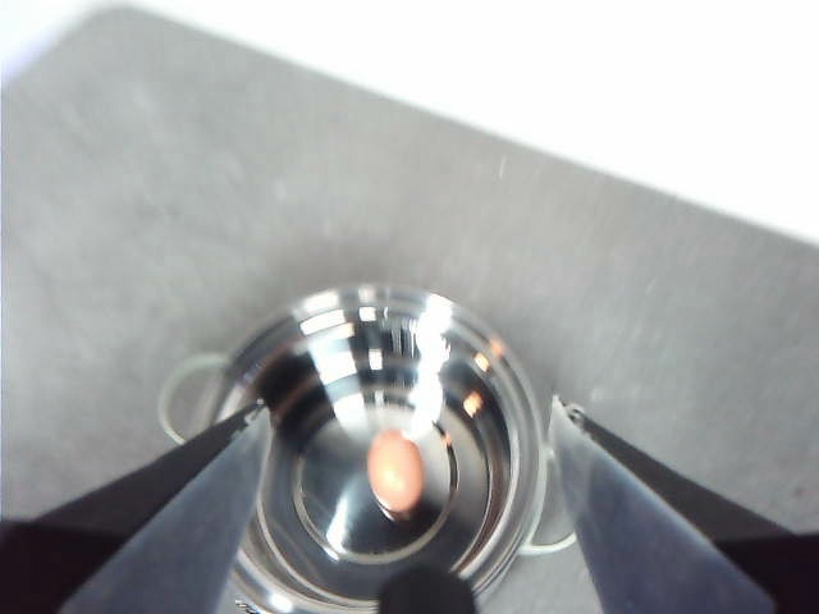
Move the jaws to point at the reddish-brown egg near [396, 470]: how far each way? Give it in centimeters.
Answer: 1.8 centimeters to the left, 20.2 centimeters down
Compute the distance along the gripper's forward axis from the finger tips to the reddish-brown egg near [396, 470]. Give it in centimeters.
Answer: ~25.8 centimeters
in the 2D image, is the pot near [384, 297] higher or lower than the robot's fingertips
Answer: higher
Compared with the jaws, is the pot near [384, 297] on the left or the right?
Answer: left
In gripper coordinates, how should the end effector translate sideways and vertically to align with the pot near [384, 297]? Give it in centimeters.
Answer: 2.7 centimeters to the left, 7.8 centimeters down
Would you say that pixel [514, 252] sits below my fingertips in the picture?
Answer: no
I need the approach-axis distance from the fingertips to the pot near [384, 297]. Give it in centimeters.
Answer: ~29.9 centimeters
